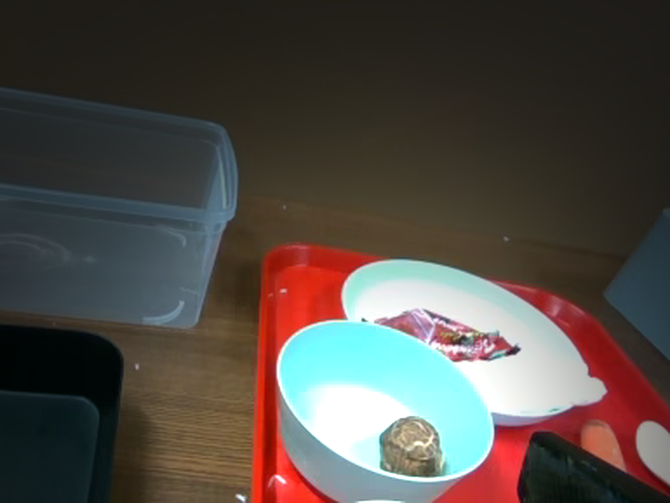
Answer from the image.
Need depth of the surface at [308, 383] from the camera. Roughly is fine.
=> approx. 358 millimeters
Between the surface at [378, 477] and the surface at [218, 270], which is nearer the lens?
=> the surface at [378, 477]
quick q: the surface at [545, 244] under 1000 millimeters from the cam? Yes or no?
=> yes
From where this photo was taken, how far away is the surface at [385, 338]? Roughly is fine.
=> approx. 373 millimeters
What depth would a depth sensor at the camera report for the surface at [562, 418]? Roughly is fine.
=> approx. 416 millimeters
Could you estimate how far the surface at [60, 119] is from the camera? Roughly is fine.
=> approx. 442 millimeters
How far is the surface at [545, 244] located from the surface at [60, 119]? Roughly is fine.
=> approx. 530 millimeters
